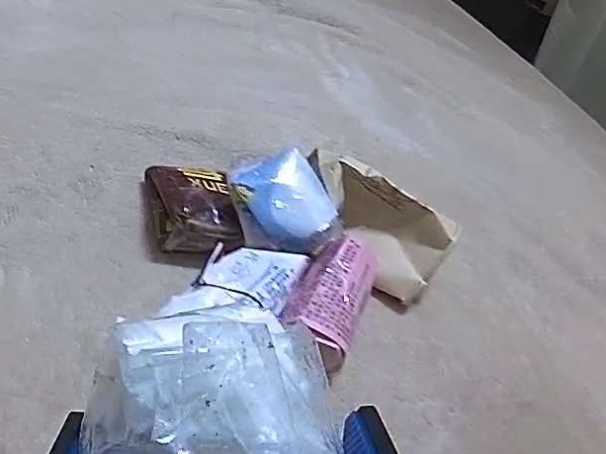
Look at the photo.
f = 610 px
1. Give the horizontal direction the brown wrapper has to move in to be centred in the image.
Right
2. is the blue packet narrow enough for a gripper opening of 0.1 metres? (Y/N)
Y
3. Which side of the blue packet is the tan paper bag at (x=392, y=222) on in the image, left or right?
Right
